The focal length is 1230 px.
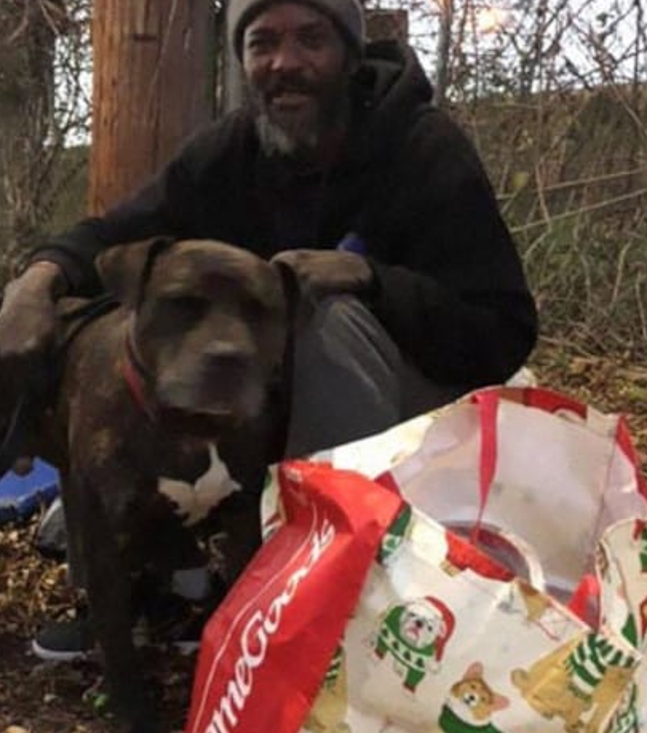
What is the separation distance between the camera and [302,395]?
8.37ft

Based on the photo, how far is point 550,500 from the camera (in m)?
2.20

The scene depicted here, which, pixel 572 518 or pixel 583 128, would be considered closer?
pixel 572 518

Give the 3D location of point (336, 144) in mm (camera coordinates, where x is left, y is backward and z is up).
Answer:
(-31, -3001, 545)

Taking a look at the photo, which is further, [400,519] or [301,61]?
[301,61]

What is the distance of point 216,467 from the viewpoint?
8.25ft

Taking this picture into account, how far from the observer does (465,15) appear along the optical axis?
671cm

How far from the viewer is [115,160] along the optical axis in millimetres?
3565

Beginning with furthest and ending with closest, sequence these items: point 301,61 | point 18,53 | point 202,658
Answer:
point 18,53
point 301,61
point 202,658

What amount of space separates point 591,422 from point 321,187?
1099 mm

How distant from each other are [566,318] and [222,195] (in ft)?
12.3

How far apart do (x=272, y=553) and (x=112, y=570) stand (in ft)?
1.93

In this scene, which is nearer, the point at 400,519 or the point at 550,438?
the point at 400,519

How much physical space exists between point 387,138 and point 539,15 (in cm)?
418

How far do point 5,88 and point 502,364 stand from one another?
5.98m

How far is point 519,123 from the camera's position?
7.01 meters

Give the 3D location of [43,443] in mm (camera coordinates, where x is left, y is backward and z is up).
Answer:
(682, -3007, -187)

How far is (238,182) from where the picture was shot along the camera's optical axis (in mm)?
3121

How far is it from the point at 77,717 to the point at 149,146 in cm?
162

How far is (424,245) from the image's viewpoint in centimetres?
288

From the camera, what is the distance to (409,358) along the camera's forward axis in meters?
2.80

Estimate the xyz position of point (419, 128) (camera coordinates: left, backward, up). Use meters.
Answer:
(-0.23, -2.92, 0.57)

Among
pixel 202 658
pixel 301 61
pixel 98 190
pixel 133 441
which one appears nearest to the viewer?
pixel 202 658
